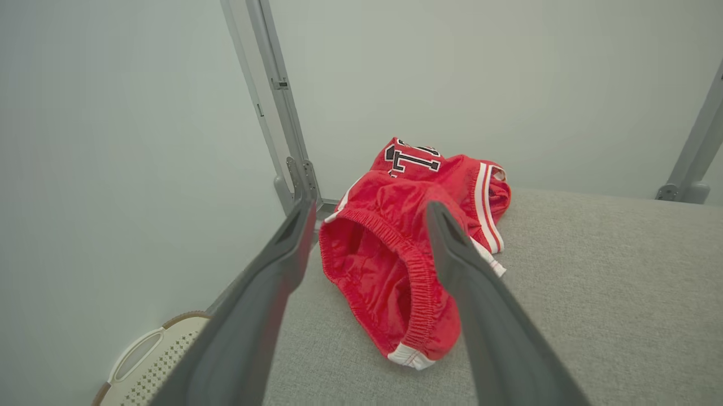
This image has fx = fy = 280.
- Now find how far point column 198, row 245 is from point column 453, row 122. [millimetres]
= 667
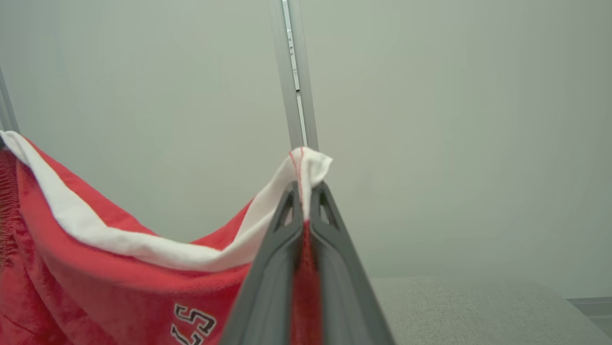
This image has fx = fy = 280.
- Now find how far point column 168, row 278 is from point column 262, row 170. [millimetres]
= 713
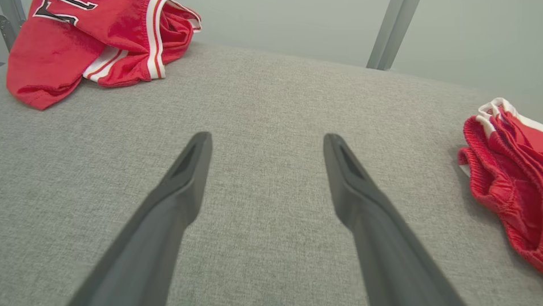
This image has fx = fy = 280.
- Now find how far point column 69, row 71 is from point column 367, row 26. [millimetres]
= 659
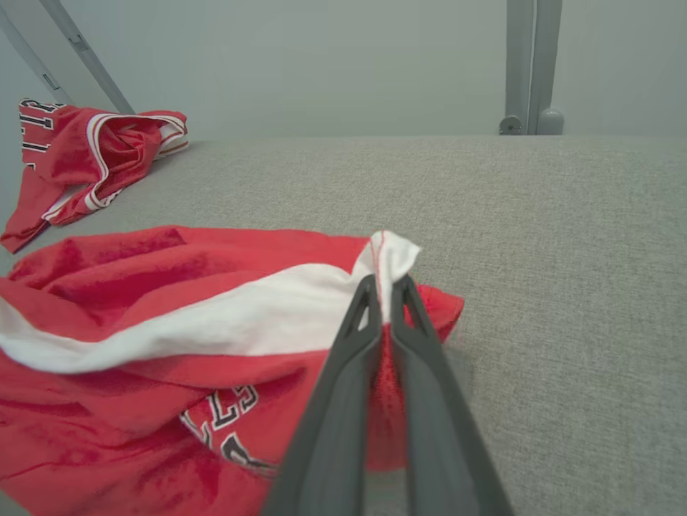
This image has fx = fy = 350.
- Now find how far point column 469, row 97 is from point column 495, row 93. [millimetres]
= 43
